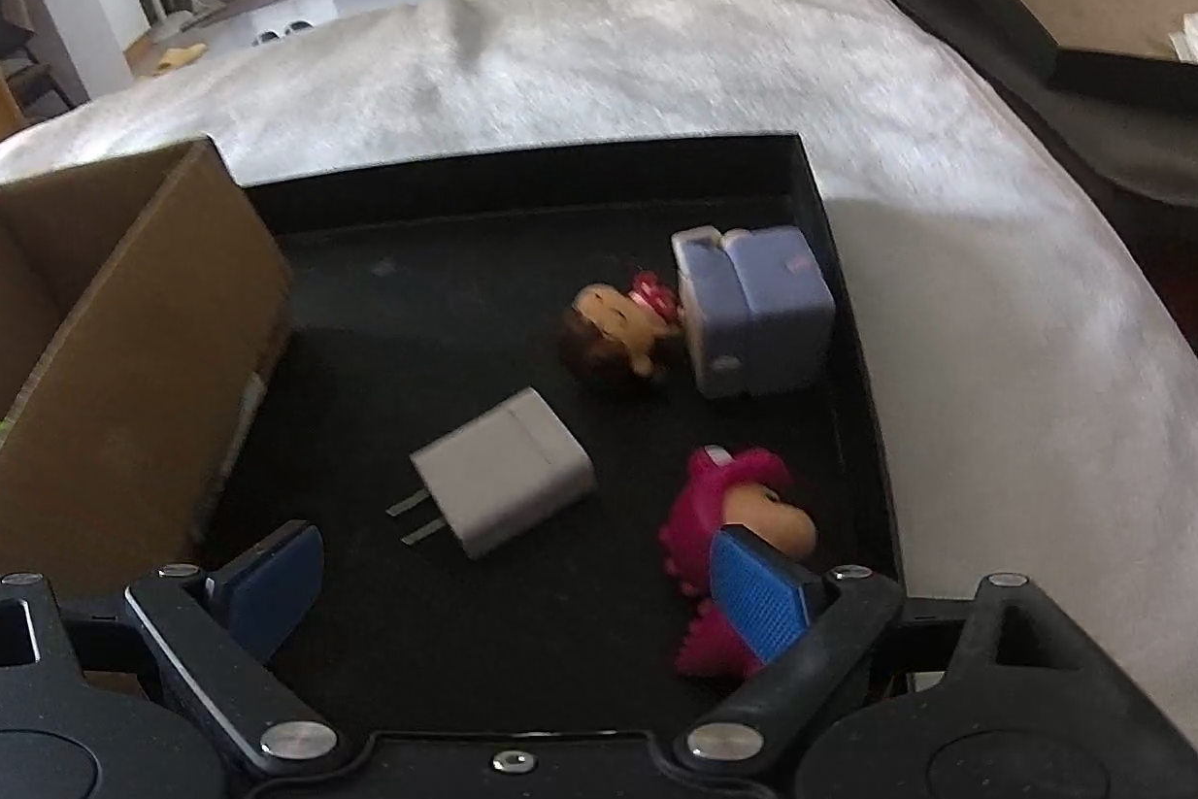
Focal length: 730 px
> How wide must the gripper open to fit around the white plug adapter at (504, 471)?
1.8 inches.
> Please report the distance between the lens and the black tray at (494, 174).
12.4 inches.
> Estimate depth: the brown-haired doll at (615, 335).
9.0 inches.
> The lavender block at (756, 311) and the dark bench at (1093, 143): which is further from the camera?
The dark bench.
